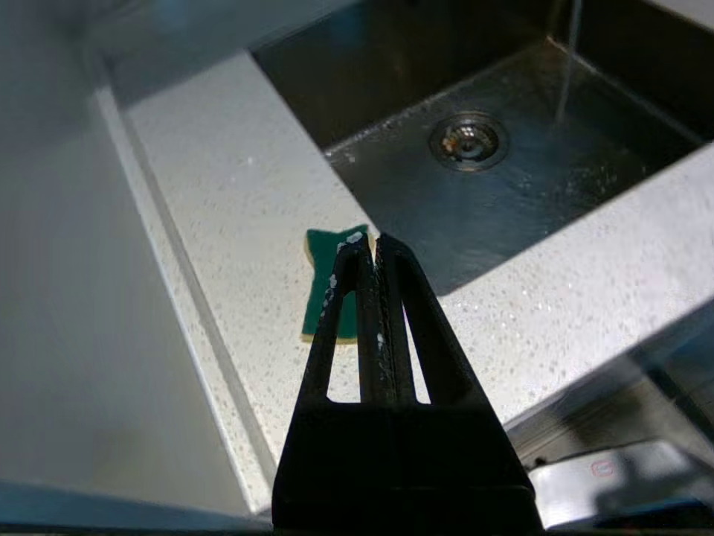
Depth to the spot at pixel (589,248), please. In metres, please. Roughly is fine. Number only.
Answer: 0.38
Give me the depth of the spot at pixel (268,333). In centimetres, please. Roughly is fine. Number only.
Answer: 37
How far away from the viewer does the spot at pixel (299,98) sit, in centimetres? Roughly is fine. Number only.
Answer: 68
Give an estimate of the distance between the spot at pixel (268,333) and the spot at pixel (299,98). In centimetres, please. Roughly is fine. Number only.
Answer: 42
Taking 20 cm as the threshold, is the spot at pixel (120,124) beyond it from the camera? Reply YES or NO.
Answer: YES
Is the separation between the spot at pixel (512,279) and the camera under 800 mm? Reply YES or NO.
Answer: YES
